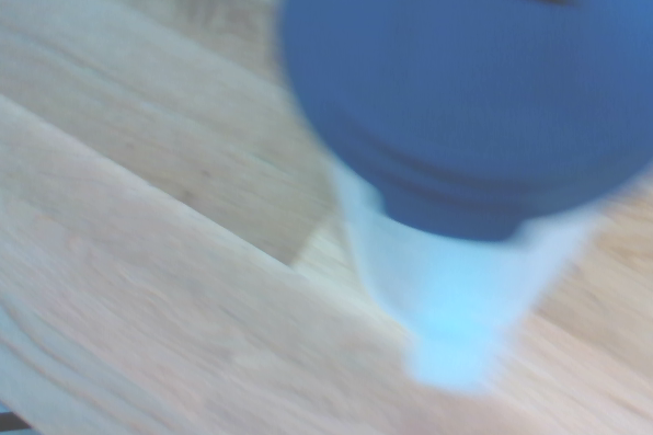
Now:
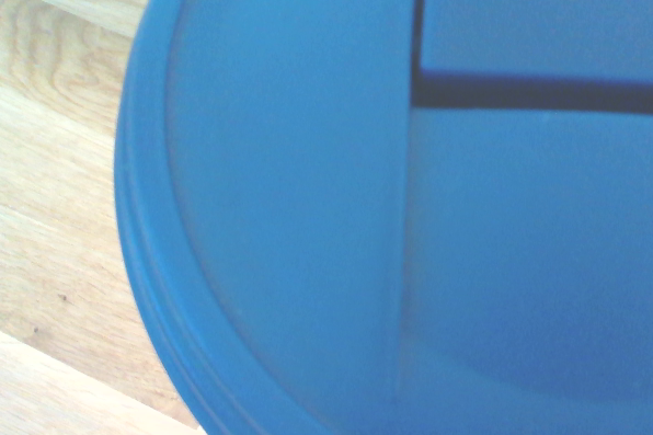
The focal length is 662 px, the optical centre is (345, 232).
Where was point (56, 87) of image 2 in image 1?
[209, 32]
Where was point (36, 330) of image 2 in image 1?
[187, 192]
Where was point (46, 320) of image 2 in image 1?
[193, 187]
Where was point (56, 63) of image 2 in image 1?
[210, 15]
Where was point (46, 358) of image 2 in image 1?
[191, 212]
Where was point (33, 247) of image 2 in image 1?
[187, 138]
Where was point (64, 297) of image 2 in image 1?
[206, 172]
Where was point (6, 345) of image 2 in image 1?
[164, 201]
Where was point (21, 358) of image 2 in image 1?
[174, 210]
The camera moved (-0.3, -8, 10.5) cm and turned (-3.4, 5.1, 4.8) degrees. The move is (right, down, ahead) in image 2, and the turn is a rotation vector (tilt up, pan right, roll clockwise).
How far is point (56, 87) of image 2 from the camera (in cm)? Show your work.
Match in image 1: (209, 32)
Lens distortion: small
Without the rotation = (209, 32) rotated by (3.4, -5.1, -4.8) degrees = (124, -2)
Shift in y = -2 - 87 = -89 px
Pixels from centre = -2 - 232 = -234 px
Depth = (focal length * move down - pixels from centre * move ahead) / shift = (662 * (-8) - (-234) * 10.5) / (-89) = (-5296 - (-2457)) / (-89) = -2839 / (-89) = 31.9 cm
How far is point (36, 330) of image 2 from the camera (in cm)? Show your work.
Match in image 1: (187, 192)
Lens distortion: small
Without the rotation = (187, 192) rotated by (3.4, -5.1, -4.8) degrees = (118, 167)
Shift in y = 167 - 330 = -163 px
Pixels from centre = 167 - 232 = -65 px
Depth = (focal length * move down - pixels from centre * move ahead) / shift = (662 * (-8) - (-65) * 10.5) / (-163) = (-5296 - (-682.5)) / (-163) = -4613.5 / (-163) = 28.3 cm
